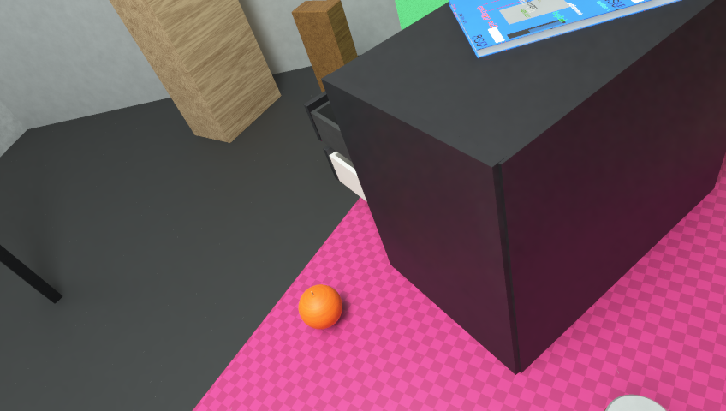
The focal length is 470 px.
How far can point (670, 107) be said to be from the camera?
57.1 centimetres

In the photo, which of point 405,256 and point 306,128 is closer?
point 405,256

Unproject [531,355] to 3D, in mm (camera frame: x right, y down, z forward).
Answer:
(244, 218, 682)

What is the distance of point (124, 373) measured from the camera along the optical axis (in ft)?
5.653

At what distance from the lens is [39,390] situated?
1775 mm

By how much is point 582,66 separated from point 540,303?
0.300m

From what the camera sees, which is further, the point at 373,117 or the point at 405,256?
the point at 405,256

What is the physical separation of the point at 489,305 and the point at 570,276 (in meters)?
0.119

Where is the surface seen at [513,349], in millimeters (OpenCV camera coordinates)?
(205, 197, 642)

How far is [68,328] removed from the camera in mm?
1973

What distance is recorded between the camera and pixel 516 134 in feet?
1.458

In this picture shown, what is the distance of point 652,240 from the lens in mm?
762

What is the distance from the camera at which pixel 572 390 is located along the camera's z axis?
2.157ft

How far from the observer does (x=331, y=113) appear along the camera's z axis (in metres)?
0.855

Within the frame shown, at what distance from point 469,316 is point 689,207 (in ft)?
1.422

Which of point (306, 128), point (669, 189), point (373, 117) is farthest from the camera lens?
point (306, 128)

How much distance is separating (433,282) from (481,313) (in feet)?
0.361

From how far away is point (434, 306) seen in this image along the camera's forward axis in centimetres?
81.3

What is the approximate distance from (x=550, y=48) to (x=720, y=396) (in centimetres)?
49.4

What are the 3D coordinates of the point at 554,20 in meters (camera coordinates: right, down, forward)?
(0.224, -0.217, 0.552)

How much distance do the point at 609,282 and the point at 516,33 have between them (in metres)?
0.424

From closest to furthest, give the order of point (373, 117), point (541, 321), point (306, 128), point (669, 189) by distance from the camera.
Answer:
point (373, 117)
point (541, 321)
point (669, 189)
point (306, 128)
